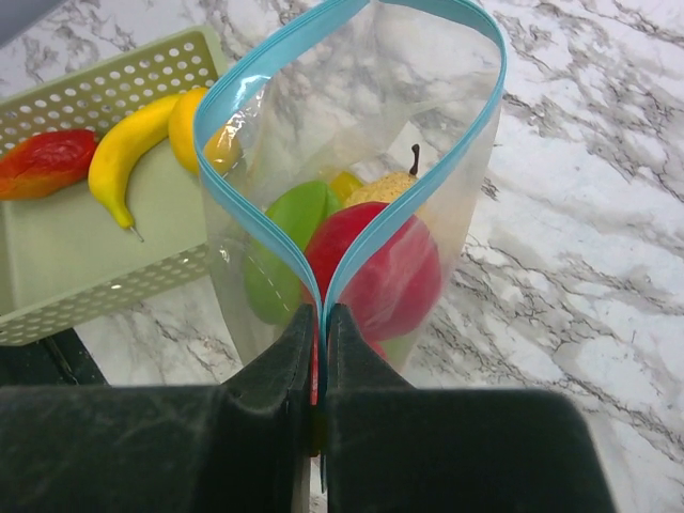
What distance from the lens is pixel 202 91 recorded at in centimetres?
39.1

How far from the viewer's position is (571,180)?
38.5cm

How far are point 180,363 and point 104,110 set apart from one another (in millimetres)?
264

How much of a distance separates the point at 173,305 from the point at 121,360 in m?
0.07

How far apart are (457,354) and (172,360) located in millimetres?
251

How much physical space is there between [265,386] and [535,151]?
1.293 ft

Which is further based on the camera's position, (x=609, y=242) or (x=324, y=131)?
(x=324, y=131)

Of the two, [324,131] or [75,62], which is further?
[75,62]

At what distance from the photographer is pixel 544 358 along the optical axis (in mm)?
343

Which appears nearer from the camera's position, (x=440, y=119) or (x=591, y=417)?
(x=591, y=417)

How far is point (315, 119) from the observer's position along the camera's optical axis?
0.42 metres

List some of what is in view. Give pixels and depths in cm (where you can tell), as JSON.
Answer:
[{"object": "zipper", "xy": [422, 191], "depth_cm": 14.3}, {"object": "clear zip-top bag", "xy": [363, 87]}, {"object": "green basket", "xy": [64, 258], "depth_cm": 41.4}]

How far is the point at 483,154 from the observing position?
1.309ft

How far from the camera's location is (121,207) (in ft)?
1.33

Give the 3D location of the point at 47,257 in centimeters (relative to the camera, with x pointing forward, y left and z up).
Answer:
(41.6, 29.8, 0.2)

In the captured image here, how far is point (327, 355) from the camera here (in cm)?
10.3

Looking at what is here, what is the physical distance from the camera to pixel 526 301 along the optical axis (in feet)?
1.17

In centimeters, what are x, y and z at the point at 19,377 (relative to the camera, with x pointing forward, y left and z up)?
(38.6, 30.3, -11.1)
